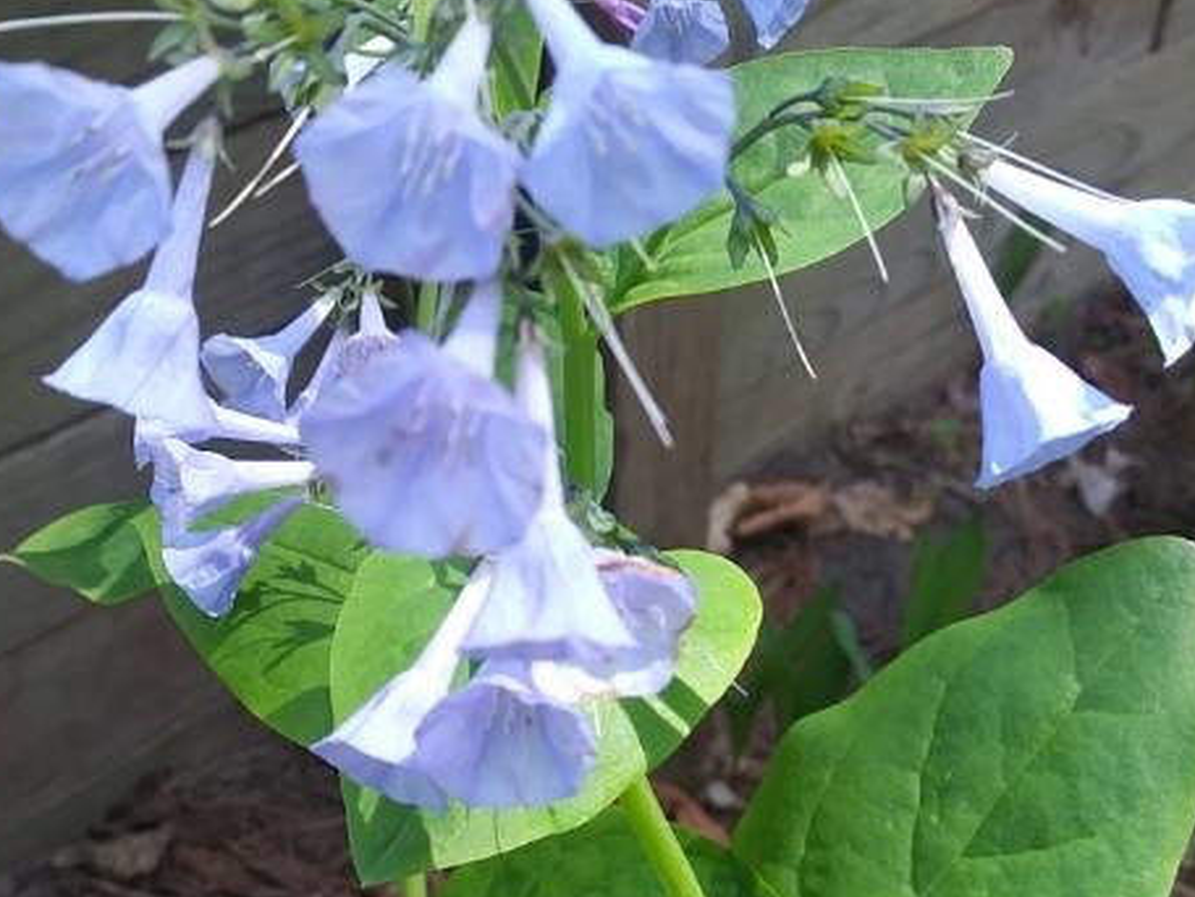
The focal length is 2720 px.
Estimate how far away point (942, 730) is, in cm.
29.6
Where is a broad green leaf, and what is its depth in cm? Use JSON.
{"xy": [981, 858], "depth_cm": 29.1}
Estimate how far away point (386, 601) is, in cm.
24.8
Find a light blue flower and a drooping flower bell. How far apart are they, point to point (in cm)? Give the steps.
Light blue flower: at (546, 565), depth ≈ 21.4 cm
Drooping flower bell: at (155, 326), depth ≈ 22.6 cm
Offset across the image ≈ 3.8 cm
Depth offset = 22.6 - 21.4 = 1.2 cm
Total distance = √(offset across the image² + depth offset²) = √(3.8² + 1.2²) = 4.0 cm
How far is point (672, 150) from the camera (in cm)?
19.8
